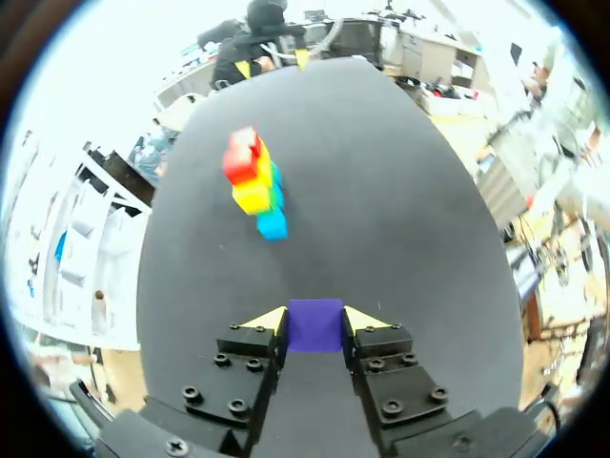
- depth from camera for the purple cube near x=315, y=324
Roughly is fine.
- 10 cm.
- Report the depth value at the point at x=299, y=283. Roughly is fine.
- 25 cm.
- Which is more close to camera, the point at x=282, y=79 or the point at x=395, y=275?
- The point at x=395, y=275.
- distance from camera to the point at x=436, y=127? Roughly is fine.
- 33 cm.
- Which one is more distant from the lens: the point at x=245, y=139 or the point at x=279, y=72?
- The point at x=279, y=72.
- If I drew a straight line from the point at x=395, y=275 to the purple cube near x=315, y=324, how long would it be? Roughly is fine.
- 17 cm.
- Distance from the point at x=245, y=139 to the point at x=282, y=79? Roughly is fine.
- 50 cm.
